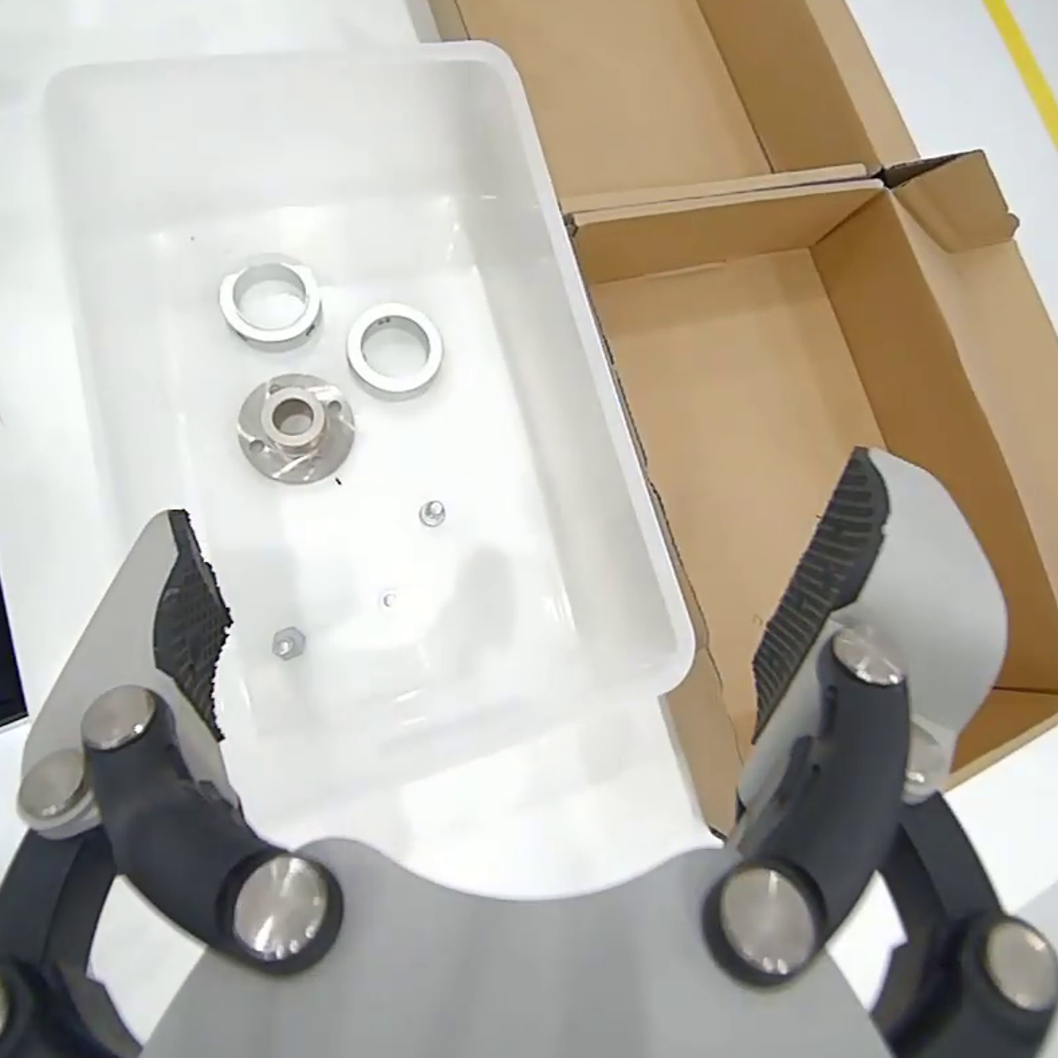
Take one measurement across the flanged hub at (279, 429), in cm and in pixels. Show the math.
True span ≈ 5.5 cm
Edge pixels: (238, 429), (354, 429)
Apparent span = 354 - 238 = 116 px
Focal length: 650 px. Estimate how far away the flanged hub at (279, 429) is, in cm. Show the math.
Depth = focal length · true span / apparent span = 650 · 5.5 / 116 = 30.8 cm
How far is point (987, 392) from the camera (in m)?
0.367
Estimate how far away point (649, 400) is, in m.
0.381
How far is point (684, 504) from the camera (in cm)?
37.1
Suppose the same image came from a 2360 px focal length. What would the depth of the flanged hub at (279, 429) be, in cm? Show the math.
Depth = focal length · true span / apparent span = 2360 · 5.5 / 116 = 111.9 cm
